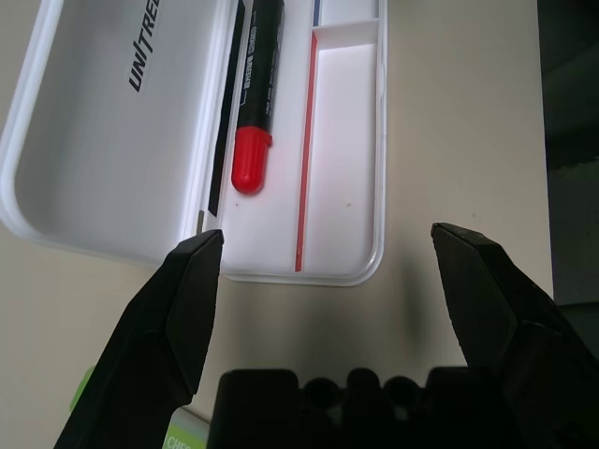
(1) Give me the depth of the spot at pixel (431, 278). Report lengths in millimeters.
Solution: 159mm.
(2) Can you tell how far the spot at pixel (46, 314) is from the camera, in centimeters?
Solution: 19.6cm.
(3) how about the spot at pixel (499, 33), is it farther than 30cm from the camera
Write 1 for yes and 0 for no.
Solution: 0
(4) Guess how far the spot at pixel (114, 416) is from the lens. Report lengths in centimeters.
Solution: 6.5cm.
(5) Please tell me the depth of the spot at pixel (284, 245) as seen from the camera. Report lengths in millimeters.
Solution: 176mm.
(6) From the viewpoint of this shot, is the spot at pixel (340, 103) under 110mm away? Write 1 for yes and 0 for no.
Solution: 0
